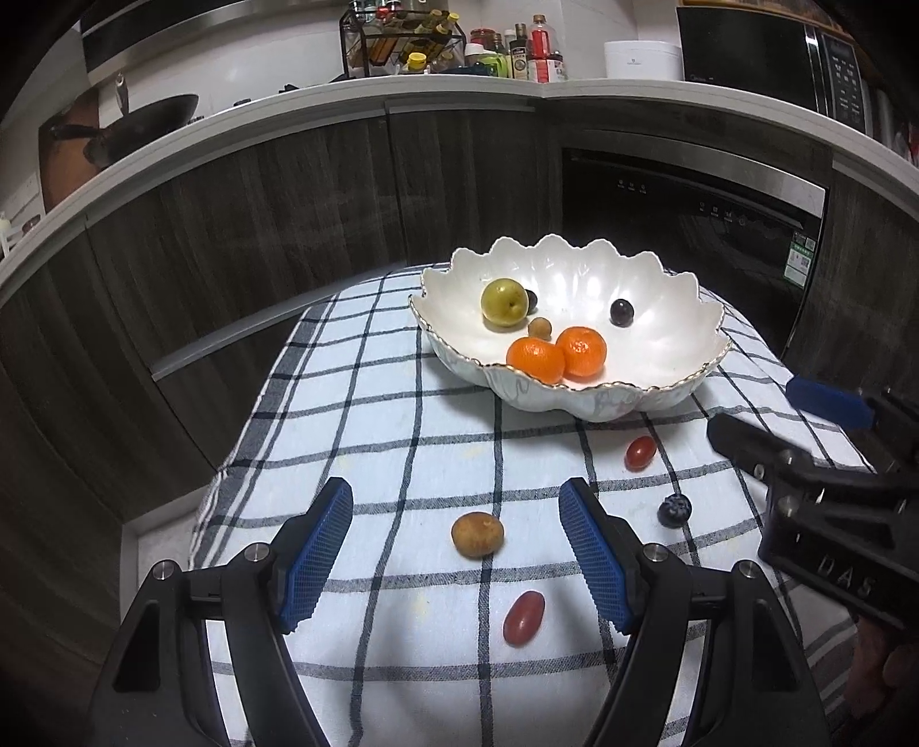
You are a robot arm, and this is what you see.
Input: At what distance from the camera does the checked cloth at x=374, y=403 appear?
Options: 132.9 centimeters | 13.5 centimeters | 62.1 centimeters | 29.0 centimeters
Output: 29.0 centimeters
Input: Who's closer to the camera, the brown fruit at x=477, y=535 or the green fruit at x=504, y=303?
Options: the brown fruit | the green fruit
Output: the brown fruit
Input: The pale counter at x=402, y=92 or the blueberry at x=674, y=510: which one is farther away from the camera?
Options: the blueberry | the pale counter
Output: the pale counter
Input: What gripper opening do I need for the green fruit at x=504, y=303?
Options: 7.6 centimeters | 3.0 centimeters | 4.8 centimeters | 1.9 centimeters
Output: 4.8 centimeters
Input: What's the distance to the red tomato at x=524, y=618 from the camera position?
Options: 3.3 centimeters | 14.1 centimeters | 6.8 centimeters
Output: 14.1 centimeters
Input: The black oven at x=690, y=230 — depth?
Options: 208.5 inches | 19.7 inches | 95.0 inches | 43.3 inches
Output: 19.7 inches
